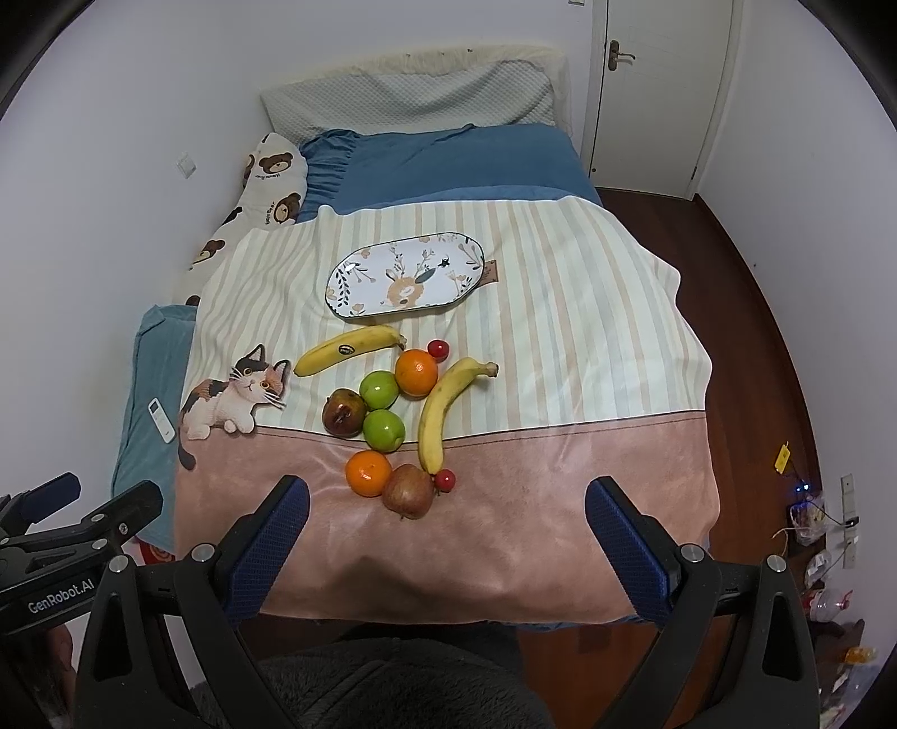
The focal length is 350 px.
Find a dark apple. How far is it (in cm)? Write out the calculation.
Pixel: (341, 413)
Endpoints: (336, 437), (351, 390)
Span in the image = √((351 - 336)² + (437 - 390)²) = 49 px
Physical span ≈ 7.0 cm
Depth = focal length · physical span / span in the image = 350 · 7.0 / 49 = 50.0 cm
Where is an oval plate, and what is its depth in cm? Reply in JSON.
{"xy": [406, 278], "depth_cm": 57.2}
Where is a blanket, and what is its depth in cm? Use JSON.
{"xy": [560, 348], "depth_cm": 44.3}
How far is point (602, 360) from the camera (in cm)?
42.1
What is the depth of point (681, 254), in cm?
153.6
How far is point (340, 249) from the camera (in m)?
0.619
